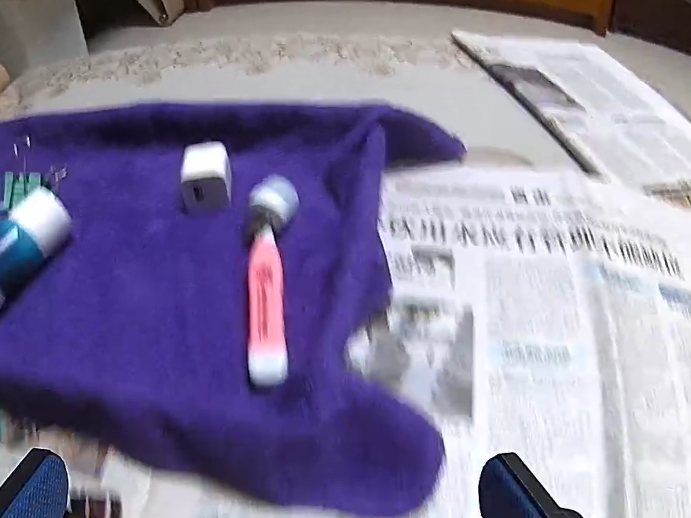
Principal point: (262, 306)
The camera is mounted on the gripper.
Question: Along the camera axes (x right, y down, z forward), how far is the white charger from the camera in each direction? Give signed values in centimetres.
Answer: (-3.7, -7.4, 25.6)

Question: What is the camera-relative position of the pink USB flashlight, in centimetres, with the axes x right, y down, z forward?
Answer: (-0.3, -0.4, 21.1)

